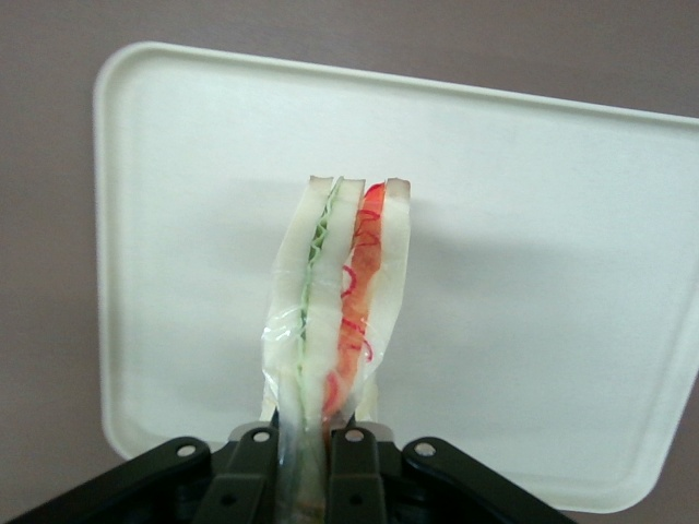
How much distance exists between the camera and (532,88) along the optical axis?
0.238 metres

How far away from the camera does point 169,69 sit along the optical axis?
233 mm

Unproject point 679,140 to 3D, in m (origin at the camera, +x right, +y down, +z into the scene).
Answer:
(0.191, -0.074, 0.246)

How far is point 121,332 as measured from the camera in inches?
10.69

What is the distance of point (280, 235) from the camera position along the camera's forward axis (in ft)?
0.846

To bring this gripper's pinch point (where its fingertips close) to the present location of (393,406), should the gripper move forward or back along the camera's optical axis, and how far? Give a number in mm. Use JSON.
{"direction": "forward", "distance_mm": 125}

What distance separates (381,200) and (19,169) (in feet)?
0.751

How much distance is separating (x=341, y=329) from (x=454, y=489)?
2.19 inches

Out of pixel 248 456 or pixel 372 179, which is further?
pixel 372 179

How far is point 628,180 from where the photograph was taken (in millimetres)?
251

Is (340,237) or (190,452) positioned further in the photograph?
(340,237)

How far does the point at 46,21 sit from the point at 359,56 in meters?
0.170

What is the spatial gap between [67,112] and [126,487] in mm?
230

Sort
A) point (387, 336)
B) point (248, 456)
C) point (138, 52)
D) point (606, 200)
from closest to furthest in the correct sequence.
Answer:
point (248, 456), point (387, 336), point (138, 52), point (606, 200)

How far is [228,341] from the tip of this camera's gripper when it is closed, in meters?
0.131

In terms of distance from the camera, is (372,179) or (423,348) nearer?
(372,179)

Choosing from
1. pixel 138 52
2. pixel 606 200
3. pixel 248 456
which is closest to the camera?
pixel 248 456

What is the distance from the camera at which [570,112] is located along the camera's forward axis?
24.1 cm

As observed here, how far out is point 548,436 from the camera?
29.5cm

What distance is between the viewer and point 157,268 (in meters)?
0.262

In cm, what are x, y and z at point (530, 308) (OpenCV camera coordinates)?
(11.4, 2.6, 27.1)

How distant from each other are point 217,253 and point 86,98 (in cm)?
11.3

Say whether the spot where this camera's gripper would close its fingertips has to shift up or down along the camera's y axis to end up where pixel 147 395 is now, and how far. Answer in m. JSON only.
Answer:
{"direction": "down", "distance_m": 0.034}

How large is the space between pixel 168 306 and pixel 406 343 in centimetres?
15.4

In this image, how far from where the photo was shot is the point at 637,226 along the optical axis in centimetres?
25.8

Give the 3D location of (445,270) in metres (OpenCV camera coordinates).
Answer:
(0.058, 0.002, 0.264)

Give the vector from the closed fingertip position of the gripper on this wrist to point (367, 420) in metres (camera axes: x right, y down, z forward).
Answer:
(0.017, -0.005, -0.032)
